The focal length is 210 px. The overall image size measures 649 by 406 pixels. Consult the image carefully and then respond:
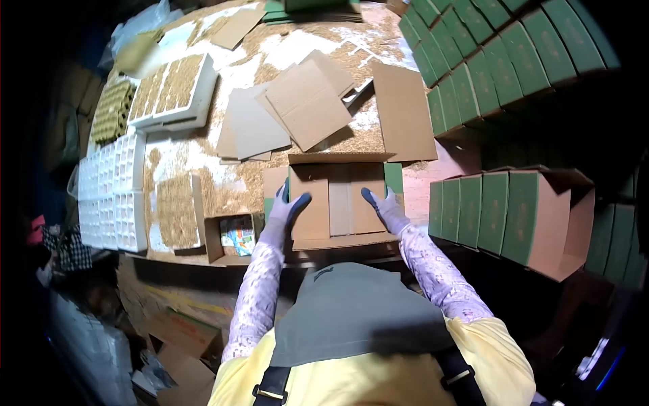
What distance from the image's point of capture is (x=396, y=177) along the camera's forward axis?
646mm

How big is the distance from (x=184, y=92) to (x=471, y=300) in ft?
2.95

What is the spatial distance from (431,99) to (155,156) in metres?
1.11

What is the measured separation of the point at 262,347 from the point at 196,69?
772 mm

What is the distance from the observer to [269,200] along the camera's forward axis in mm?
576

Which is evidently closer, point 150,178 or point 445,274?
point 445,274

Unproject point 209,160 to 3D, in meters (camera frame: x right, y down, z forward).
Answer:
(-0.449, -0.156, 0.603)

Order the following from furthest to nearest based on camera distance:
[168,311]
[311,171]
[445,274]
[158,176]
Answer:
[168,311] → [158,176] → [311,171] → [445,274]

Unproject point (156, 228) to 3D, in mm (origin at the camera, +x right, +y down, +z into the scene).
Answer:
(-706, 86, 563)

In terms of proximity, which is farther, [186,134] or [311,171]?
[186,134]

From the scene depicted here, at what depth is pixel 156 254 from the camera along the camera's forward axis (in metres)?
0.55

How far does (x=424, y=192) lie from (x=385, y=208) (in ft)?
0.95

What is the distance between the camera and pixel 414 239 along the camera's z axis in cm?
44.6

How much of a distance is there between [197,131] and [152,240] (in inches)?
18.15

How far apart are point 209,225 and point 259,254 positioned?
223 millimetres

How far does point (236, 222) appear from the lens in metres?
0.59

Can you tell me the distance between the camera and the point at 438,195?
2.151 ft

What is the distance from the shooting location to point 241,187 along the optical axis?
0.62 metres

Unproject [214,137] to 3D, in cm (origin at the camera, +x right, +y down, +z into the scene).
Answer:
(-43.5, -23.8, 60.1)

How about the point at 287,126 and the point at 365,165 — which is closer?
the point at 365,165

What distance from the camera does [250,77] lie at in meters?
0.61

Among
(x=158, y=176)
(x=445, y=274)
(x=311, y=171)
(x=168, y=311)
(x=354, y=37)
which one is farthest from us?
(x=168, y=311)

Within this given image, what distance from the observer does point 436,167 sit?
0.72 meters
